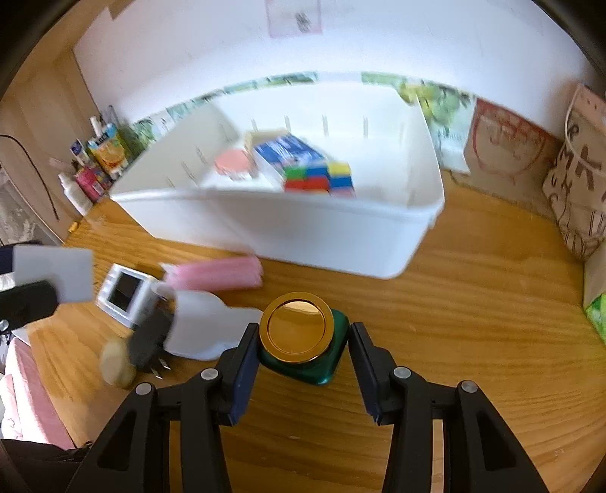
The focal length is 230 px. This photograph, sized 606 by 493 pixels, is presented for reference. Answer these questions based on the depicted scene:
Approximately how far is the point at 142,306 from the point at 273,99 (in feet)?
1.049

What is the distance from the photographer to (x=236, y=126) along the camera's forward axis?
0.333m

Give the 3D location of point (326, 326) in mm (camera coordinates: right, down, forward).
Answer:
(8, 22, 86)

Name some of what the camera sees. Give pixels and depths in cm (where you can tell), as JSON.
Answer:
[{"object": "green tissue box", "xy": [597, 311]}, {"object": "tan round lid", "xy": [117, 366], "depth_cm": 15.4}, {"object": "gold cap", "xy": [299, 330], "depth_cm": 8.8}, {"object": "pink bar", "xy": [218, 273], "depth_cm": 18.4}]

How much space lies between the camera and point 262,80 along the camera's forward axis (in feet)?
0.851

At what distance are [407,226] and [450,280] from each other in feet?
0.316

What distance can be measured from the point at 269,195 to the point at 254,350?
0.083 meters

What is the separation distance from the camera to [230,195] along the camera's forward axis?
0.447ft

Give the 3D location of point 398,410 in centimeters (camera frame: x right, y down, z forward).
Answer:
(2.9, 4.5, 6.0)

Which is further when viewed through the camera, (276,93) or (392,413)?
(276,93)

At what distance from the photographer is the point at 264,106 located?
0.959ft

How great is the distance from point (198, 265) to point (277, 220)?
9.2cm

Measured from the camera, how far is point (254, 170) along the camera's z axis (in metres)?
0.273

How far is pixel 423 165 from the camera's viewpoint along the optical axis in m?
0.158

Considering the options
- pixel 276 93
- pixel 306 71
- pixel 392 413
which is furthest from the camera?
pixel 276 93

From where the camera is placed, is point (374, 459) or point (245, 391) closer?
point (245, 391)

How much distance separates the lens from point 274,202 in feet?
0.434

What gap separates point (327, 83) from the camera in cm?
24.2
